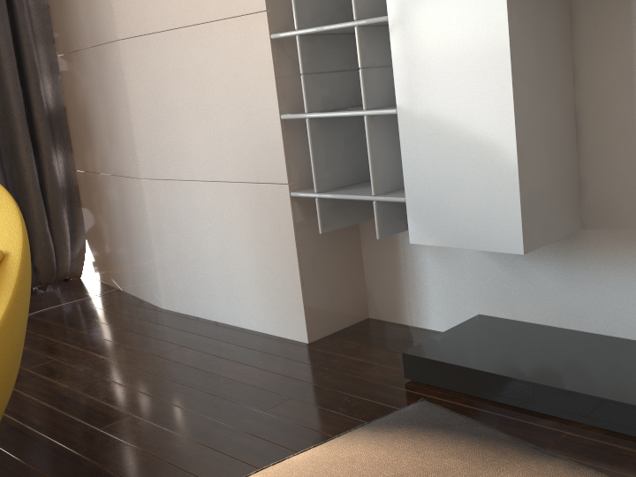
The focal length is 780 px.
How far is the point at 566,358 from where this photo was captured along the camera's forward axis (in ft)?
8.42

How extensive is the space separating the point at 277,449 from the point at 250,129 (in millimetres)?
1439

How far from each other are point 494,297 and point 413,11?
1.18 meters

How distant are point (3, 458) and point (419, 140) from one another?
1733mm

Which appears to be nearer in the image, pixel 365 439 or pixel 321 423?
pixel 365 439

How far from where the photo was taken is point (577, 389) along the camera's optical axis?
2.32 m

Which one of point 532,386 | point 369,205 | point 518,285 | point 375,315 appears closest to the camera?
point 532,386

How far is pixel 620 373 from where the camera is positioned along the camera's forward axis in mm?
2389

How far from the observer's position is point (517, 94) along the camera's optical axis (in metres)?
2.37

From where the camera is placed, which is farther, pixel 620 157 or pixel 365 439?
pixel 620 157

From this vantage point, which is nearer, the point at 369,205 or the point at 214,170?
the point at 369,205

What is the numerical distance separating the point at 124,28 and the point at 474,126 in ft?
6.99

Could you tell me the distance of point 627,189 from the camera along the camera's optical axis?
8.33 feet

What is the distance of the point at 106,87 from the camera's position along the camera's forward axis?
13.9ft

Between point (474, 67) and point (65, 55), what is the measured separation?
9.98ft

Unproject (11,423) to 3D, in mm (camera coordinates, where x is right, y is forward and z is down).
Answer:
(-1104, 2970, 669)

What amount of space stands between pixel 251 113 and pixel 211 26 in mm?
424

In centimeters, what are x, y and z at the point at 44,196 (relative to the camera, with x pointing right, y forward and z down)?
(-163, 488, -25)

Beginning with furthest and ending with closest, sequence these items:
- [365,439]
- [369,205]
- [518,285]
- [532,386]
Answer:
[369,205]
[518,285]
[532,386]
[365,439]

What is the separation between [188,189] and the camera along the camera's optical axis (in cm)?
380

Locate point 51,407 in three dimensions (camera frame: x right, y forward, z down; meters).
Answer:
(-1.00, 3.07, 0.64)

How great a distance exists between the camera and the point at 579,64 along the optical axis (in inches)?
101

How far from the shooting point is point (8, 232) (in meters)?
2.51
